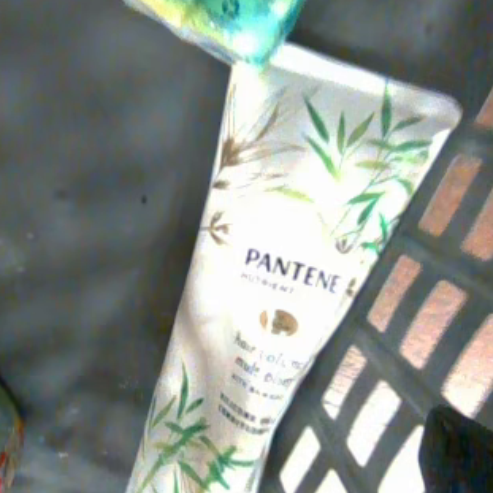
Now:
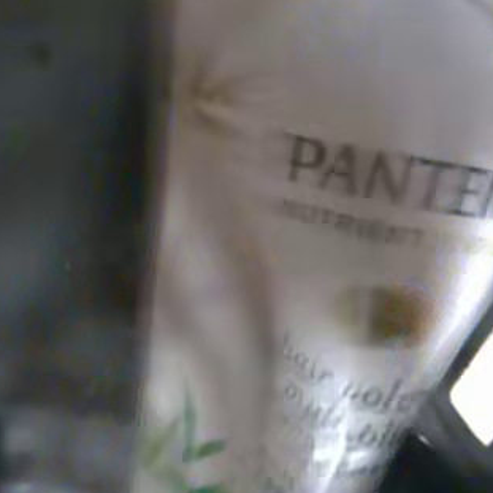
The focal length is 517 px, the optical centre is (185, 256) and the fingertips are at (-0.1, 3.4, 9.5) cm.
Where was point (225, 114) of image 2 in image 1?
[223, 236]
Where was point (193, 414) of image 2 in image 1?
[186, 388]
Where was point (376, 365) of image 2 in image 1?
[273, 343]
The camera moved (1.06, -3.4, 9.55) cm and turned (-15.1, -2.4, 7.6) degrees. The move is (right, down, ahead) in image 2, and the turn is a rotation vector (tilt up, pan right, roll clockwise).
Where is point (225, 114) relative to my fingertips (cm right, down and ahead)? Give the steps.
Match in image 1: (223, 236)
Lens distortion: small, but there's too little parallax to triangulate reliably
Depth ≈ 8.0 cm
Right of the camera = (x − centre x) × depth ÷ focal length = (225 − 185) × 8.0 ÷ 517 = 0.6 cm
Down from the camera = (y − centre y) × depth ÷ focal length = (114 − 256) × 8.0 ÷ 517 = -2.2 cm
From the fingertips = (right, down, depth) − fingertips = (0.6, -2.2, 8.0) − (-0.1, 3.4, 9.5) = (0.7, -5.6, -1.5) cm
Between the fingers? no
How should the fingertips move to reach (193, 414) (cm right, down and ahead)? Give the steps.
Match in image 1: (186, 388)
Lens distortion: small
With the camera's turn undone = (186, 388) rotated by (15.1, 2.4, -7.6) degrees = (215, 247)
Disparity in y = 247 − 414 = -167 px
Pixels from centre = 247 − 256 = -9 px
Depth = (focal length × move down − pixels from centre × move ahead) ÷ disparity = (517 × (-3.4) − (-9) × 9.55) ÷ (-167) = (-1757.8 − (-85.95)) ÷ (-167) = -1671.85 ÷ (-167) = 10.0 cm
Right of the camera = (x − centre x) × depth ÷ focal length = (193 − 185) × 10.0 ÷ 517 = 0.2 cm
Down from the camera = (y − centre y) × depth ÷ focal length = (414 − 256) × 10.0 ÷ 517 = 3.1 cm
From the fingertips = (right, down, depth) − fingertips = (0.2, 3.1, 10.0) − (-0.1, 3.4, 9.5) = (0.3, -0.3, 0.5) cm
Between the fingers? maybe
